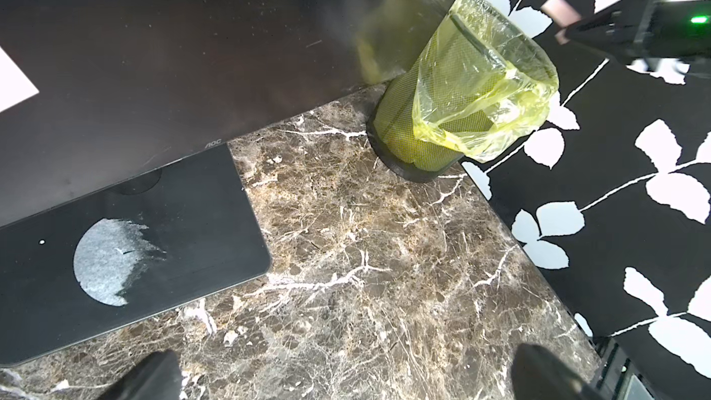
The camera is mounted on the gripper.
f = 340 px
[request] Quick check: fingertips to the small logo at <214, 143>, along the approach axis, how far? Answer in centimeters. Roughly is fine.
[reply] 20 cm
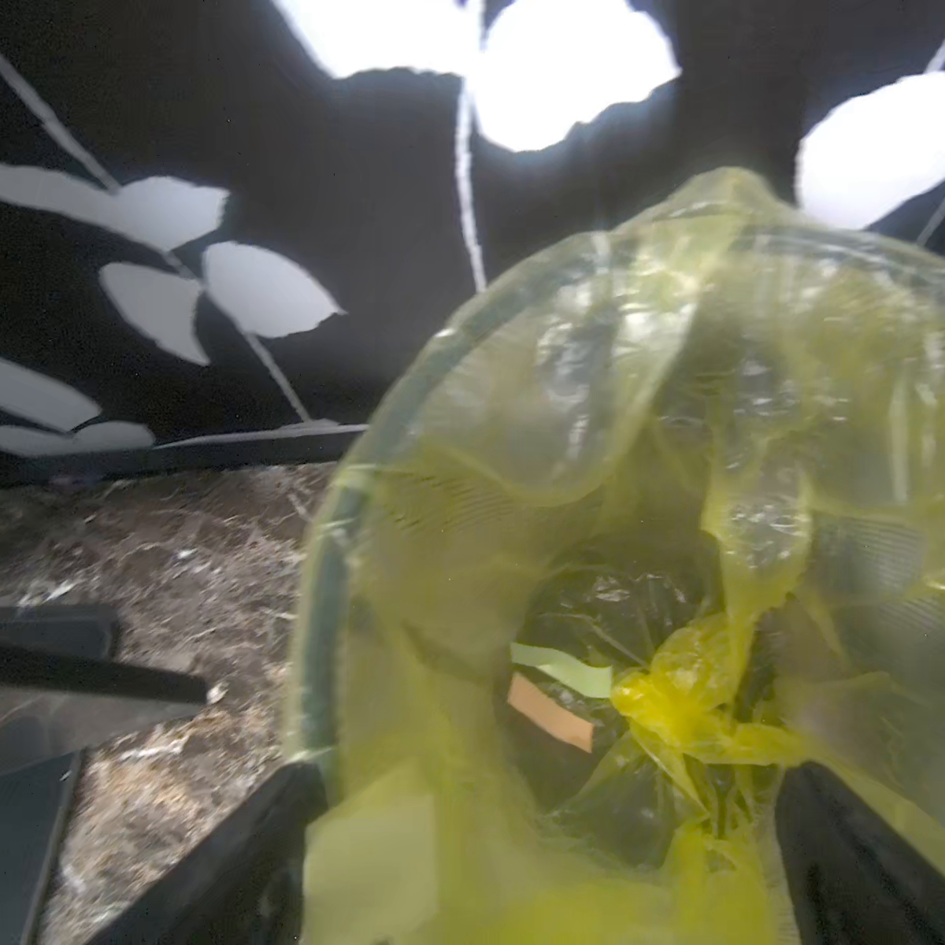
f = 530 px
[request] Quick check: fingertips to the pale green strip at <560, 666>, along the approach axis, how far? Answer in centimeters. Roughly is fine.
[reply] 20 cm
